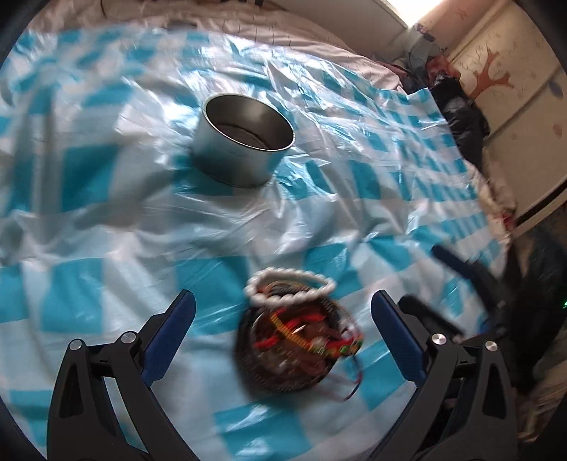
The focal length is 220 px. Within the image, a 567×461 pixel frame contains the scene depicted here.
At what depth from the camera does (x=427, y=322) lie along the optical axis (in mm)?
104

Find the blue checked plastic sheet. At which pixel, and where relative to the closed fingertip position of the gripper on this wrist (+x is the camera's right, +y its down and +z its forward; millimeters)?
(106, 248), offset (-128, -22, -9)

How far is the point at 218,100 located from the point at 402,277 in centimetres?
28.9

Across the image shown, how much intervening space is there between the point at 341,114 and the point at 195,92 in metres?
0.285

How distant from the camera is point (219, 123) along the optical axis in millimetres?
222

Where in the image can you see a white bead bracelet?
(291,289)

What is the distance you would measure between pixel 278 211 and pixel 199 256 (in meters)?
0.087

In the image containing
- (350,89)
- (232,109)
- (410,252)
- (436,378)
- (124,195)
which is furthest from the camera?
(350,89)

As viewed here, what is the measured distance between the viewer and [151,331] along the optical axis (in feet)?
0.231

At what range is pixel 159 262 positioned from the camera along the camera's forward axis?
13.8cm

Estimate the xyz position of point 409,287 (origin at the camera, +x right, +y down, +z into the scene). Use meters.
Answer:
(0.157, 0.068, 0.229)

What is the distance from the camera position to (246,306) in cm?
15.4

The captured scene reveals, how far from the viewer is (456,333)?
0.292ft

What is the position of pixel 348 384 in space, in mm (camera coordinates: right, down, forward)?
(55, 127, 142)

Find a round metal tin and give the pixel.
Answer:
(245, 142)

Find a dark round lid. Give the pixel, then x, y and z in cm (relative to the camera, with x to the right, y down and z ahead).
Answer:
[262, 372], at (-1.2, 9.0, 11.8)

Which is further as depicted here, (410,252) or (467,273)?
(410,252)

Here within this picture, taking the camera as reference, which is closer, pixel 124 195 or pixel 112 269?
pixel 112 269

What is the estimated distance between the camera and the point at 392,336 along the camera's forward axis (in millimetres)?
83

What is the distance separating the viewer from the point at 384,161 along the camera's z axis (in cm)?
34.3

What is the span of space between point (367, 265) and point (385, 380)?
125 mm
